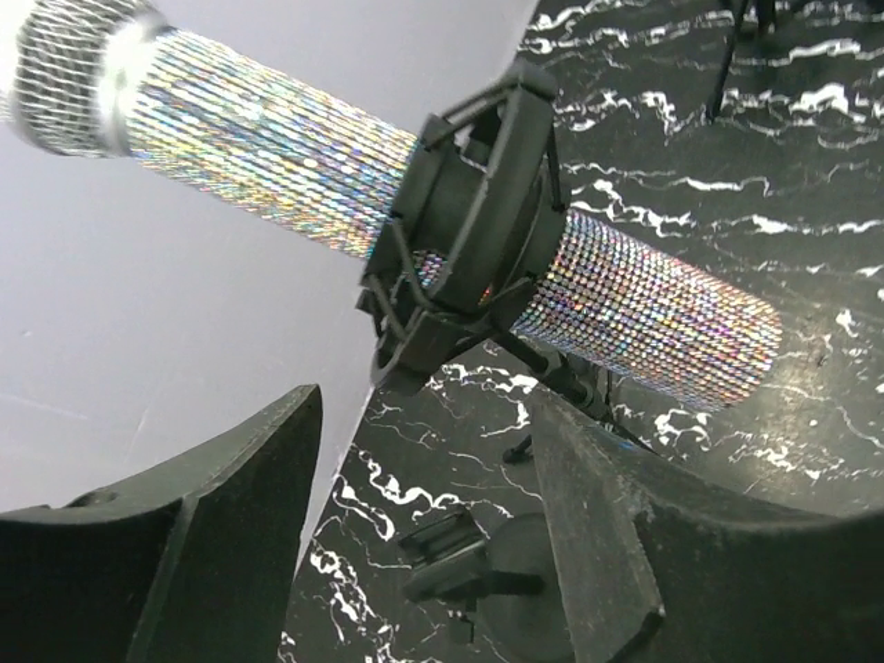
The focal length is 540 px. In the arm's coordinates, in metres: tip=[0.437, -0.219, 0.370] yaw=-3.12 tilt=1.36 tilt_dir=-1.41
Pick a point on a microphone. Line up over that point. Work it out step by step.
Microphone: pixel (102, 82)
Spot straight below the gripper: (425, 401)
Offset right in the image ≈ -0.038 m
Offset up in the image ≈ 0.064 m
Image right, in the arm's axes = (cos(yaw), sin(yaw)) = (cos(-3.12), sin(-3.12)) = (-1.000, -0.022)
Image up, in the arm's axes = (-sin(yaw), cos(yaw)) = (0.022, -1.000)
Move = offset right * image right + offset up * image up = -0.038 * (-1.000, -0.022) + 0.064 * (0.022, -1.000) = (0.039, -0.063) m
Goal = tip + move = (0.437, -0.219) + (0.039, -0.063) = (0.476, -0.282) m
Length of the move = sqrt(0.039^2 + (-0.063)^2) = 0.074 m
Lined up already (within 0.02 m)? 0.074 >= 0.02, so no
